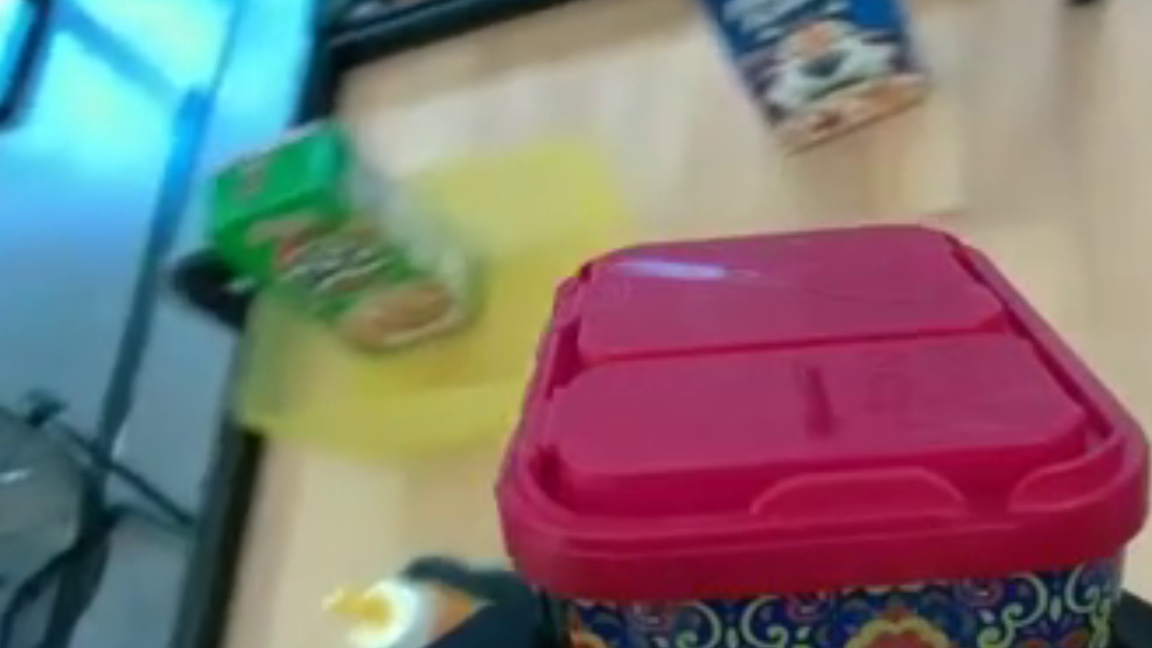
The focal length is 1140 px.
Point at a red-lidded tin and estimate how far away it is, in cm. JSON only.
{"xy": [821, 478], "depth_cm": 7.8}
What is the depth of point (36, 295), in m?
2.32
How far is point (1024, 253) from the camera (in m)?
0.48
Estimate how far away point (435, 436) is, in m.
0.56
